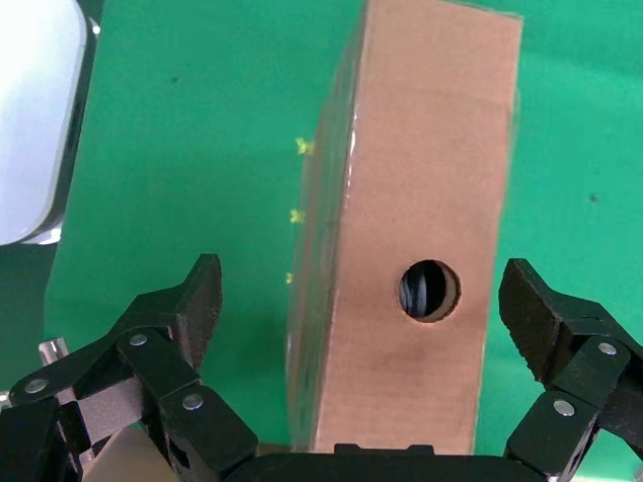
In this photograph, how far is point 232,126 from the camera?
1.131 ft

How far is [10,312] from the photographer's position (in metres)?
0.444

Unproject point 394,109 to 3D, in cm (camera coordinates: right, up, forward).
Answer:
(2.3, 4.2, 14.0)

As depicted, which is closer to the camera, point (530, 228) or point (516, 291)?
point (516, 291)

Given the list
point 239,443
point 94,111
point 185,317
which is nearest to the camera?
point 239,443

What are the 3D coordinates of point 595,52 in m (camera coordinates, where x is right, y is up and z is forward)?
(0.220, 0.151, 0.344)

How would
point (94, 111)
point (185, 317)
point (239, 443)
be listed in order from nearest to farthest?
point (239, 443)
point (185, 317)
point (94, 111)

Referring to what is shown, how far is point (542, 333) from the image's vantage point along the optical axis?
0.119 metres

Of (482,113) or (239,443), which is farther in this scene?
(482,113)

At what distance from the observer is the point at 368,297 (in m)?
0.138

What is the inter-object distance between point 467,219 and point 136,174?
0.283 m

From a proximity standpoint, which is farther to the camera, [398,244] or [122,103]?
[122,103]

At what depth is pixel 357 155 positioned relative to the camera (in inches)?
5.45

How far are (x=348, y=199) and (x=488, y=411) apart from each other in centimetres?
28.6

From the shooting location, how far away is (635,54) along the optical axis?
1.131ft

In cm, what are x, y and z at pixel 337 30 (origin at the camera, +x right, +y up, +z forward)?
(1.3, 16.4, 34.4)

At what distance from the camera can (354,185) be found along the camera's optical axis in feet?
0.453

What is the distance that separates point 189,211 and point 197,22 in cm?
14.6

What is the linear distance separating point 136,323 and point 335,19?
309 millimetres

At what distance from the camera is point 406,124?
5.50 inches

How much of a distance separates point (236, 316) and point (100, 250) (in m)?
0.116

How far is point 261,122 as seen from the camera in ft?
1.130

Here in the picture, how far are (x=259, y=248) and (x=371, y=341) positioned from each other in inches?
8.58
